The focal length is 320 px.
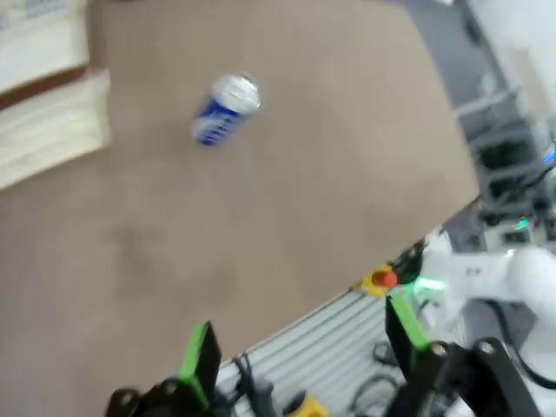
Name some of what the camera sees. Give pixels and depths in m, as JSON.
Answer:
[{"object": "can", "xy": [226, 109], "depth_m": 0.326}]

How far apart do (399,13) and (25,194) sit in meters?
0.943

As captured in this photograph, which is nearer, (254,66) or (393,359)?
(254,66)

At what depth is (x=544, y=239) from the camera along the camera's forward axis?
1884 mm

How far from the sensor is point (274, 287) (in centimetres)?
46.5

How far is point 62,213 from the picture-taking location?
0.345 meters

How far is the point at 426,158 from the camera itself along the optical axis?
0.661 meters

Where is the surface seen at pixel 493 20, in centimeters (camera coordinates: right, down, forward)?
(273.7, -248.1, 278.8)

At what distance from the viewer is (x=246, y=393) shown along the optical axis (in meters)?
0.542

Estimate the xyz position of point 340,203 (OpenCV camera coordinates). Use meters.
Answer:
(0.104, -0.018, 0.534)

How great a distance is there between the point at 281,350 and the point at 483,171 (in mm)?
2390

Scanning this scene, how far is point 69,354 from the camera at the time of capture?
1.073 ft

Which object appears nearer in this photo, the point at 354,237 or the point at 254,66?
the point at 254,66

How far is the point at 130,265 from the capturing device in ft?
1.247

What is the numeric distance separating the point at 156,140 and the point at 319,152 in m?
0.267

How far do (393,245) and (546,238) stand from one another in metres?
2.312

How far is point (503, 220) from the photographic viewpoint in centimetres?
216.6

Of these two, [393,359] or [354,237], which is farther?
[393,359]
